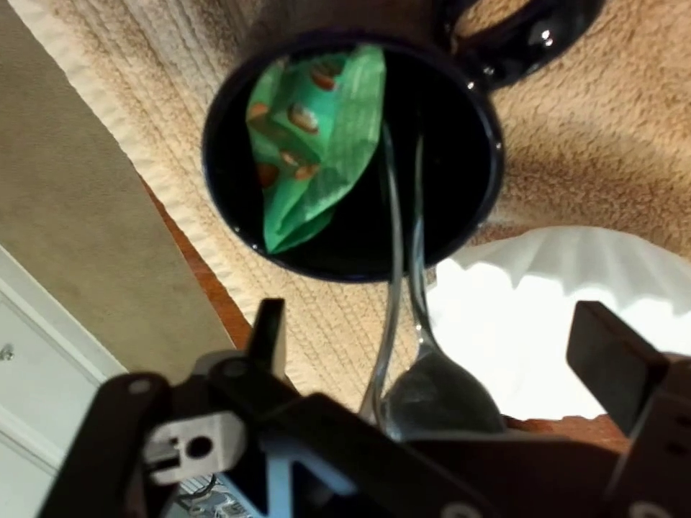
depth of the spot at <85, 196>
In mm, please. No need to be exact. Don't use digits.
One thousand three hundred seven millimetres

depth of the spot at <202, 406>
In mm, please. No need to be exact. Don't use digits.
One hundred ten millimetres

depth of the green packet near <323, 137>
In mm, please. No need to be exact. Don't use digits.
One hundred forty-nine millimetres

